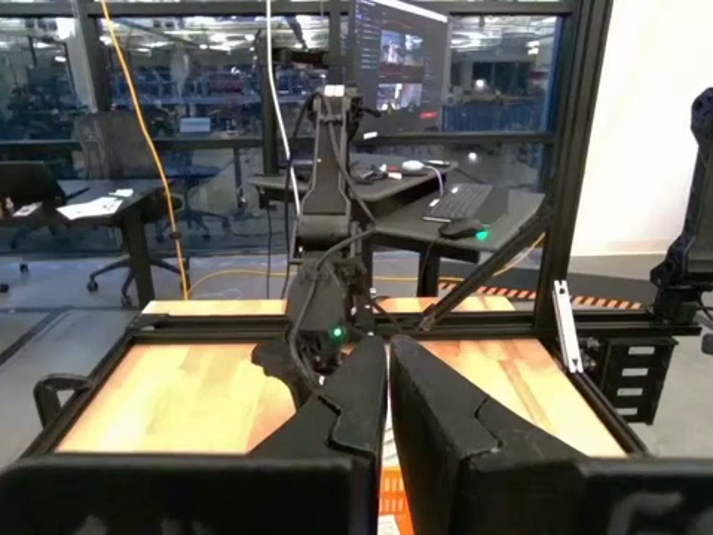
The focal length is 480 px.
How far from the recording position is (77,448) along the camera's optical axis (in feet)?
1.886

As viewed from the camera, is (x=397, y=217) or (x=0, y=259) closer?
(x=397, y=217)

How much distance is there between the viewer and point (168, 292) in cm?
282.9

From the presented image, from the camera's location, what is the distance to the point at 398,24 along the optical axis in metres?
1.349

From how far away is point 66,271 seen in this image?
333.0 centimetres

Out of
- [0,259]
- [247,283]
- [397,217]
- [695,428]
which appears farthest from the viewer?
[0,259]

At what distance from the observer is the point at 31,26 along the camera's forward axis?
3257mm

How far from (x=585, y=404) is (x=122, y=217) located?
1934mm

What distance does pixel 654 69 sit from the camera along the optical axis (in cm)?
316.5

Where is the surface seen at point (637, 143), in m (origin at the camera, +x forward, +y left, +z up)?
(3.328, -1.927, 0.850)

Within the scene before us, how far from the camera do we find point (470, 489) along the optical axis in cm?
5.6

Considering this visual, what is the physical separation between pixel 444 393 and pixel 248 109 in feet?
12.112

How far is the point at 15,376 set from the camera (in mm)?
2152

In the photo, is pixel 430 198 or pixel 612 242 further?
pixel 612 242

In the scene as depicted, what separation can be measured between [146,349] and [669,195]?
3.769 m

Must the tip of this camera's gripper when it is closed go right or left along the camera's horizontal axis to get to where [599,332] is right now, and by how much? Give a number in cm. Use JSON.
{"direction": "right", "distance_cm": 38.2}

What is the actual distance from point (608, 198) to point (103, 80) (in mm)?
3640

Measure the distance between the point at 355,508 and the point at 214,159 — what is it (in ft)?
12.380

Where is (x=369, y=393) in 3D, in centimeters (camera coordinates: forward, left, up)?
(7.5, -0.2, -2.0)

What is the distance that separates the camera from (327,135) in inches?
24.01

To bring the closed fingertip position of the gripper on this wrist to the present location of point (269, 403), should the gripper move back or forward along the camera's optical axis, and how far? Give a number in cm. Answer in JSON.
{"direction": "forward", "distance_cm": 54.5}

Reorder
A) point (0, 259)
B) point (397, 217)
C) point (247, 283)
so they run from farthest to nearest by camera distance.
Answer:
point (0, 259), point (247, 283), point (397, 217)

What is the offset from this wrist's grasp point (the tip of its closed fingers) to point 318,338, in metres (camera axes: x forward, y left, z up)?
(0.398, 0.048, -0.054)

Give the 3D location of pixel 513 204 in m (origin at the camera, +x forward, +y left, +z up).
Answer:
(1.405, -0.453, 0.183)

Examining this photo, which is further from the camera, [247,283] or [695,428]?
[247,283]

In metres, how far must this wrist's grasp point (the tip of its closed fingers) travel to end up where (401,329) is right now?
0.734

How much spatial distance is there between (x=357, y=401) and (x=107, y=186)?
8.595 ft
